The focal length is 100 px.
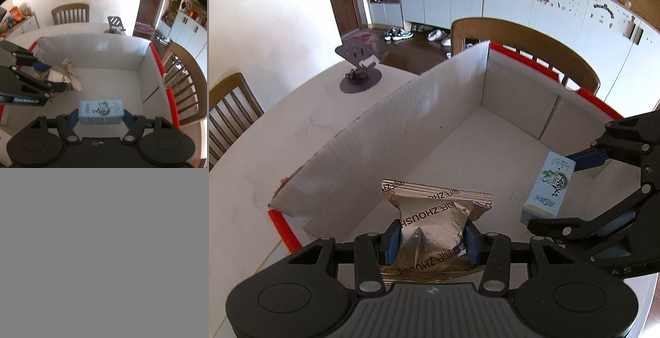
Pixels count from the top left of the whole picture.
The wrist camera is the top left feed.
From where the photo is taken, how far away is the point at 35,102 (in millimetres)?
90

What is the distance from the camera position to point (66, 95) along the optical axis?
8.61 inches

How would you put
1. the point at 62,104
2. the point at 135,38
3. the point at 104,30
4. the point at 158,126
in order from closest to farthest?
the point at 158,126 → the point at 135,38 → the point at 62,104 → the point at 104,30

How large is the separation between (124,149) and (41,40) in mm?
251

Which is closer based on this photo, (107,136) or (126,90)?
(107,136)

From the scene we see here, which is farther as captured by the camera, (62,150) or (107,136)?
(107,136)

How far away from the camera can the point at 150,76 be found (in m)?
0.18

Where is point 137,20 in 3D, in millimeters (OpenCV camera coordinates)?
(1024, -1913, 2104)

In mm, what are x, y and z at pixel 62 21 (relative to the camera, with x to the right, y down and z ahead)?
(-480, -809, 890)

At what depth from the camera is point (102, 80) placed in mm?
244

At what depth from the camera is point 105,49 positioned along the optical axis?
0.21 m

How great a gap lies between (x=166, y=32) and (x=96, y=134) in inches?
105.15

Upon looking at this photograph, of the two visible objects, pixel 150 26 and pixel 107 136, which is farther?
pixel 150 26

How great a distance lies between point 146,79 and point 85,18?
3.485ft

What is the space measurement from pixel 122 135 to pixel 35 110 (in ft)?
0.69

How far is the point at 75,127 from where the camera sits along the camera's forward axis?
0.18 m

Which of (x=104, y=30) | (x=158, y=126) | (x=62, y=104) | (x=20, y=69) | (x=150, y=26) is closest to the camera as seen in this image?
(x=158, y=126)

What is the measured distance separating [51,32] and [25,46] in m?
0.16

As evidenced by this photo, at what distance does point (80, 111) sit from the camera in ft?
0.42

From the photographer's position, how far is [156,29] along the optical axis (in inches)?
80.96

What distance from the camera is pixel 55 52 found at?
212mm

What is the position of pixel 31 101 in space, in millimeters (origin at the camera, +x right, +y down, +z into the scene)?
(-76, 15, 85)

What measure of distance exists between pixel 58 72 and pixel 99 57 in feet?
0.36
